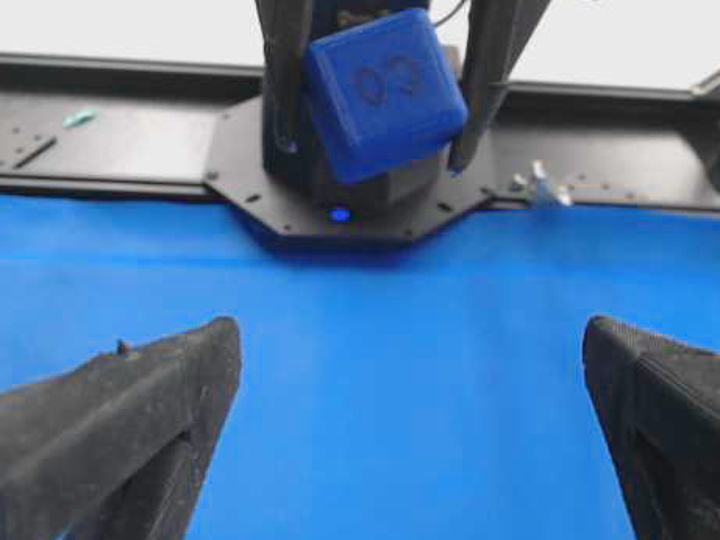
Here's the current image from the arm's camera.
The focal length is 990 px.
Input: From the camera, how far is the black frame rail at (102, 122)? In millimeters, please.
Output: Somewhere near 741 millimeters.
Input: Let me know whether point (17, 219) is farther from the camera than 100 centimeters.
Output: no
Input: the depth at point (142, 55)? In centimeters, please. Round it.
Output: It's about 79 centimeters away.
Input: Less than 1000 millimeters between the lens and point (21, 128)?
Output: yes
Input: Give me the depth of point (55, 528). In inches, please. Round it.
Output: It's about 4 inches away.
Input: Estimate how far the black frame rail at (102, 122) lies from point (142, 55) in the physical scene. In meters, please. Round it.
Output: The distance is about 0.08 meters.
